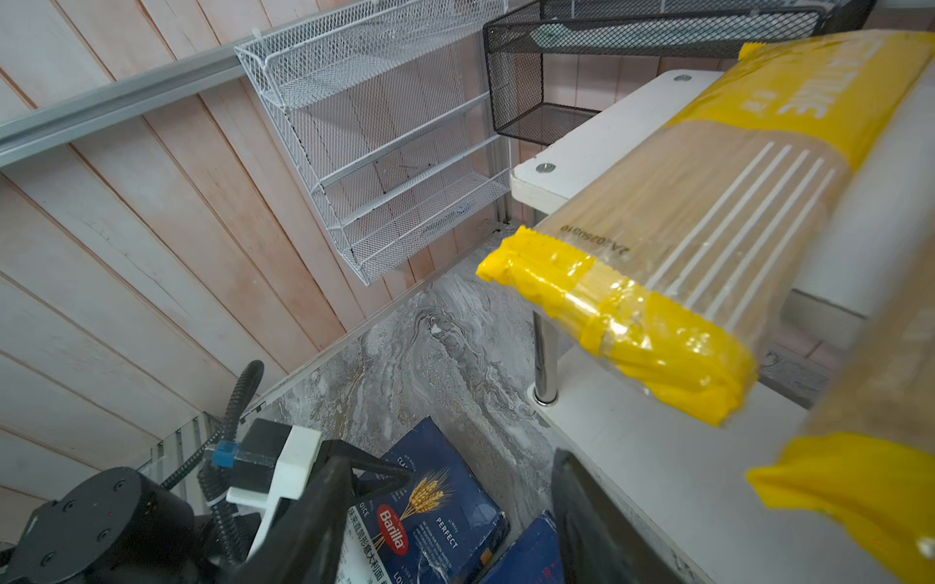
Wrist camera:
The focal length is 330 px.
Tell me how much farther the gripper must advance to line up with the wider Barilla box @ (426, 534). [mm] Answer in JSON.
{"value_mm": 130}
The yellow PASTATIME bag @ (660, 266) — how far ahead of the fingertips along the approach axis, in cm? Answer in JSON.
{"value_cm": 4.1}
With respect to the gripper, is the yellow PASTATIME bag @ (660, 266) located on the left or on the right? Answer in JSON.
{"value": "right"}
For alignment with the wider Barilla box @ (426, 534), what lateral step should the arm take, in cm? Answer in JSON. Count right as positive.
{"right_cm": -2.4}
